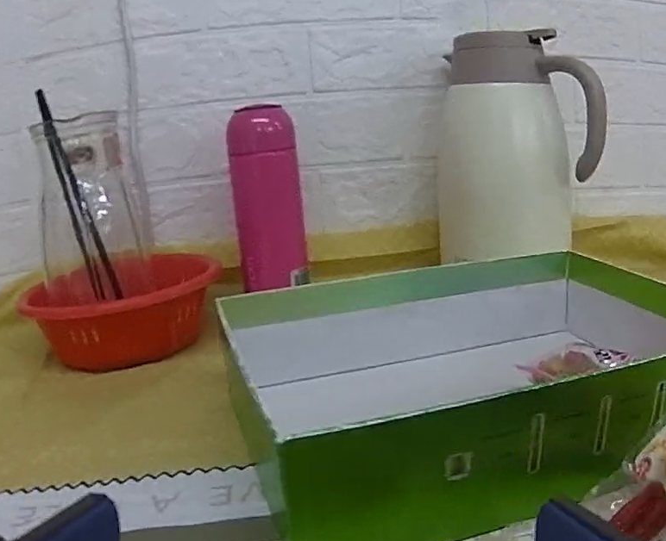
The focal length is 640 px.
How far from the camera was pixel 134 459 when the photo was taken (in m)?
0.36

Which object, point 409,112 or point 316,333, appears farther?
point 409,112

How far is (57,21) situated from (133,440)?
1.481 ft

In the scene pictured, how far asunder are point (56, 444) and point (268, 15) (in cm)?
45.7

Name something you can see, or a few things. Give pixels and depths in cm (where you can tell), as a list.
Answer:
- pink flask (267, 194): 57.1 cm
- cream thermos jug (507, 159): 56.1 cm
- glass jar (85, 187)
- green box (486, 451): 25.5 cm
- pink snack packet (574, 361)
- red basket (120, 313): 47.7 cm

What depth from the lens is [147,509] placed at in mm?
306

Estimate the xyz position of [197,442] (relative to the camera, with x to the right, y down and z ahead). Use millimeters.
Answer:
(-82, 103, 374)

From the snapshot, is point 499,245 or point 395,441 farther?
point 499,245

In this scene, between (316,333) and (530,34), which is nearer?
(316,333)

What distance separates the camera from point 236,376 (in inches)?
13.47

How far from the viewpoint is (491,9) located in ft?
2.11

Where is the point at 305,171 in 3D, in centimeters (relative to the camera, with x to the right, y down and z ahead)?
(-2.8, -10.3, 66.0)

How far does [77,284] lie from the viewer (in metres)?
0.53

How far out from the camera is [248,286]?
0.59 m

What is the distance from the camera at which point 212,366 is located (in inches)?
19.24

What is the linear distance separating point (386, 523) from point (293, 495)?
0.04 metres

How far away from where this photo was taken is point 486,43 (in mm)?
555

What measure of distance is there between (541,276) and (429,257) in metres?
0.20
